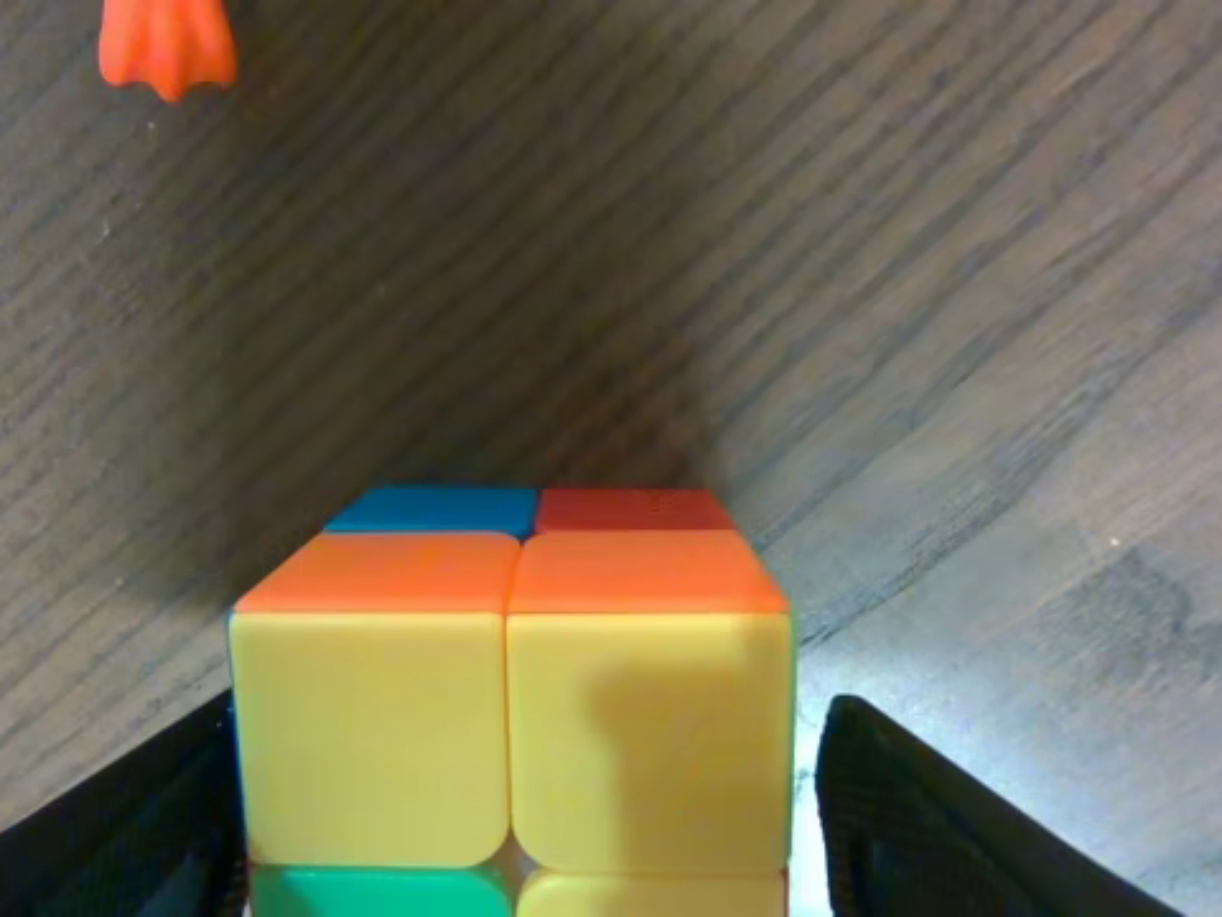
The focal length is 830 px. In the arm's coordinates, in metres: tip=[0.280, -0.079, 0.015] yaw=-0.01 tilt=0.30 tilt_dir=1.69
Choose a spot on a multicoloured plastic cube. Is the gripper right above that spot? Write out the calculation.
Multicoloured plastic cube: at (383, 686)
Spot straight below the gripper: (538, 758)
Gap right in the image ≈ -0.013 m
Gap up in the image ≈ 0.017 m
Image right, in the arm's axes = (cos(yaw), sin(yaw)) = (cos(-0.01), sin(-0.01)) = (1.000, -0.010)
Image up, in the arm's axes = (-sin(yaw), cos(yaw)) = (0.010, 1.000)
Move = gap right × image right + gap up × image up = -0.013 × (1.000, -0.010) + 0.017 × (0.010, 1.000) = (-0.013, 0.017) m
New position = tip + move = (0.280, -0.079) + (-0.013, 0.017) = (0.267, -0.062) m
Distance to move = √((-0.013)² + 0.017²) = 0.021 m
Lined up (within 0.02 m)? 0.021 ≥ 0.02, so no
